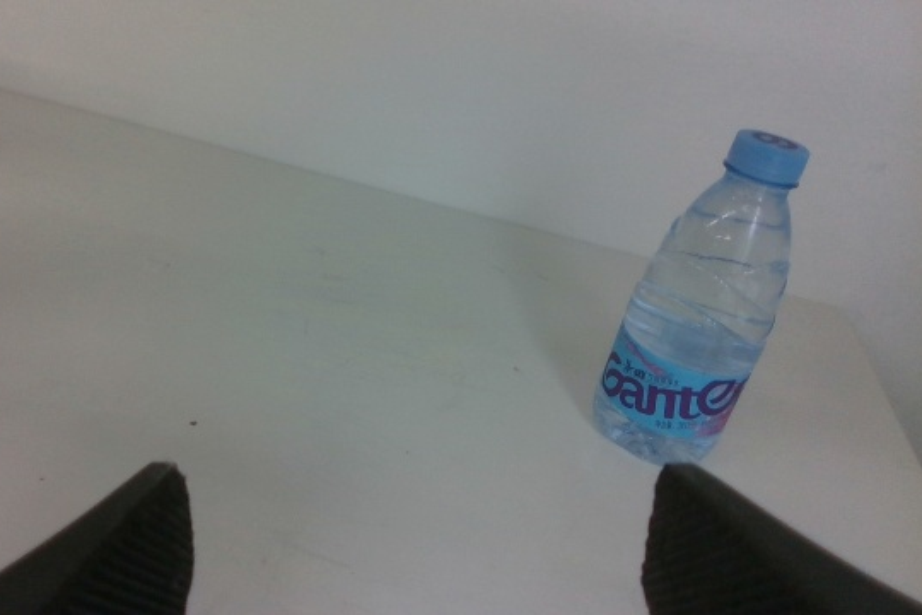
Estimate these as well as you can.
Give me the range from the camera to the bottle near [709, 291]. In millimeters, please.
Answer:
Around 348 mm.
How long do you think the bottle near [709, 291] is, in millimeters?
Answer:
Around 164 mm, longest side.
